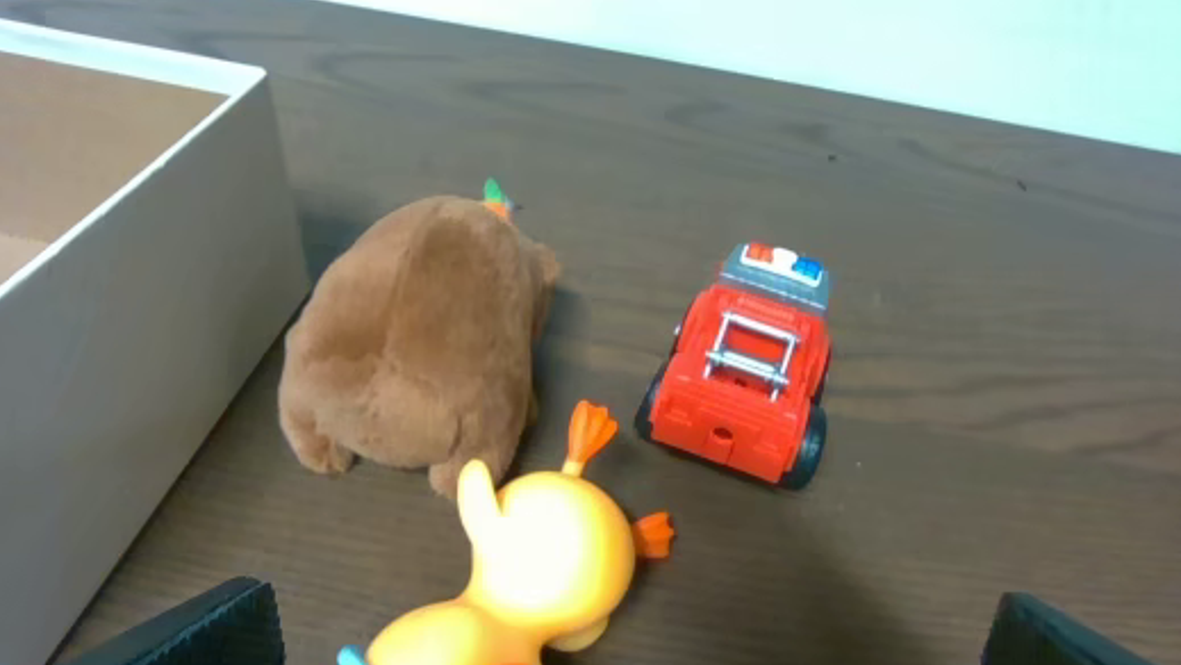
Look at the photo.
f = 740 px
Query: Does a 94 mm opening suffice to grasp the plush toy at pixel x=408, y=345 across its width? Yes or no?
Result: yes
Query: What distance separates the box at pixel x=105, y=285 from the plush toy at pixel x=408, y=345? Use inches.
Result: The distance is about 3.3 in.
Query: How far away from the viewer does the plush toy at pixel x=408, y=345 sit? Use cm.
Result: I'd estimate 23.0 cm.
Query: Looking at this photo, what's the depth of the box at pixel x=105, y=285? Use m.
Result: 0.204 m, roughly.
